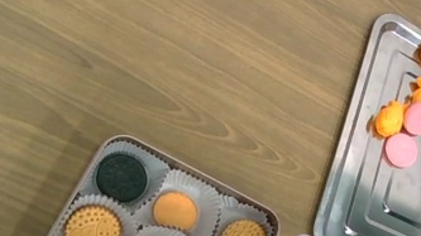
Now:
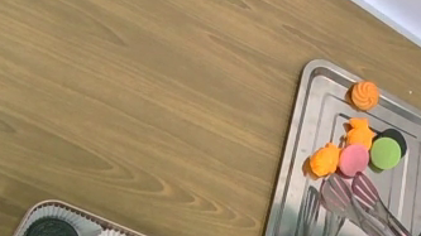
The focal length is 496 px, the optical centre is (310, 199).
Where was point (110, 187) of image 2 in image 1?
[178, 128]
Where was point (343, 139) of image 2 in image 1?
[408, 98]
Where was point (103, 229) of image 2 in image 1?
[170, 168]
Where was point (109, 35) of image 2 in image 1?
out of view
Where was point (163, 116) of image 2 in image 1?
[232, 62]
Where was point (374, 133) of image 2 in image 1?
out of view
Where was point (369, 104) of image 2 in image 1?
out of view
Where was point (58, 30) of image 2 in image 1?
out of view
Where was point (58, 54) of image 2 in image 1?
out of view
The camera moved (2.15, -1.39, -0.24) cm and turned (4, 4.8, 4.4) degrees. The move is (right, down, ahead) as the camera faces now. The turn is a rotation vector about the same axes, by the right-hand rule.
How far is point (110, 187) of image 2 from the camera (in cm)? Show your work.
Match in image 1: (178, 128)
Lens distortion: small
Corrected for the turn = (178, 128) rotated by (-4, -4.8, -4.4) degrees = (130, 174)
Shift in x = 130 - 110 = 20 px
Pixels from centre = 130 - 310 = -180 px
Depth = (focal length * move right - pixels from centre * move ahead) / shift = (496 * 2.15 - (-180) * (-0.24)) / 20 = (1066.4 - 43.2) / 20 = 1023.2 / 20 = 51.2 cm
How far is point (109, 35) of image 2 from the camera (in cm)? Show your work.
Match in image 1: out of view, so can't triangulate
Depth by eye ~ 55.3 cm
